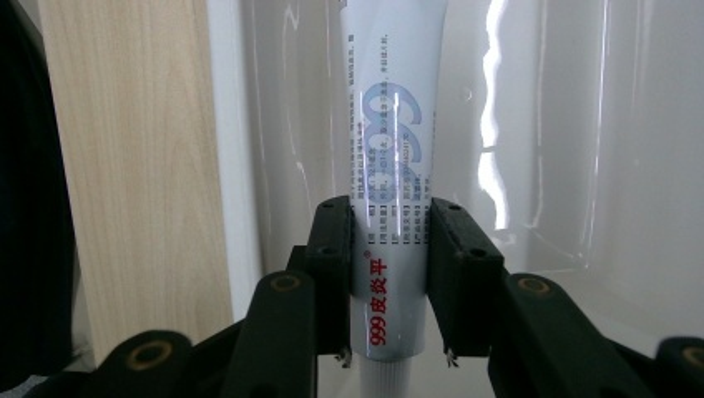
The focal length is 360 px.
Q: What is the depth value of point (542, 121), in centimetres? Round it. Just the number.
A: 20
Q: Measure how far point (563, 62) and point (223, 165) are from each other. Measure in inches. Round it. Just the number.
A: 8
